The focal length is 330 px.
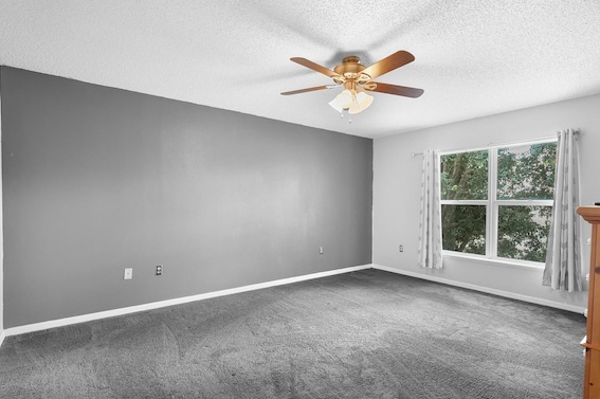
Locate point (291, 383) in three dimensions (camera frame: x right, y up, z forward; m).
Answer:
(-0.05, -1.21, 2.12)

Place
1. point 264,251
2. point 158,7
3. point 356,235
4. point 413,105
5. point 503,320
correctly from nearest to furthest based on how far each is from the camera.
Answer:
point 158,7 < point 503,320 < point 413,105 < point 264,251 < point 356,235

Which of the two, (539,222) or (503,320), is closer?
(503,320)

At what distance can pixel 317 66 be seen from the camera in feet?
7.35

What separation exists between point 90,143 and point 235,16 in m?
2.20

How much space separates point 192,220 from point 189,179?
50 cm

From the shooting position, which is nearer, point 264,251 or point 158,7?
point 158,7

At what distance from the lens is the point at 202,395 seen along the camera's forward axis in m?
2.01

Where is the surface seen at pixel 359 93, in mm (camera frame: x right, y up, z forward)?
(483, 851, 2638)

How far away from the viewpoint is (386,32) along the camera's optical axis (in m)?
2.23

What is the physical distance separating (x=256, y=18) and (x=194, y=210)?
2.50 m

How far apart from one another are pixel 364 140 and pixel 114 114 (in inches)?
151

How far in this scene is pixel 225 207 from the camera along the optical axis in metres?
4.27

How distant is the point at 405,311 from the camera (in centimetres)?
350

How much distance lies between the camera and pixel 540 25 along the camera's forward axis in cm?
210

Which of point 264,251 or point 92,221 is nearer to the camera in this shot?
point 92,221

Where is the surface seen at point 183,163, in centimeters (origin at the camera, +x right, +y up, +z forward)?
(-137, 42, 396)

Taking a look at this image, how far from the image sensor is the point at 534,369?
224cm

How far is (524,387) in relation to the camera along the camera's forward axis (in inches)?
79.4

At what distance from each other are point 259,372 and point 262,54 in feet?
7.85

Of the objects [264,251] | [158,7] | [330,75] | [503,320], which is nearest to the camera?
[158,7]

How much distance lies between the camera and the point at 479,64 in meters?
2.70

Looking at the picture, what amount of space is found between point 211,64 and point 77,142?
1.61 m
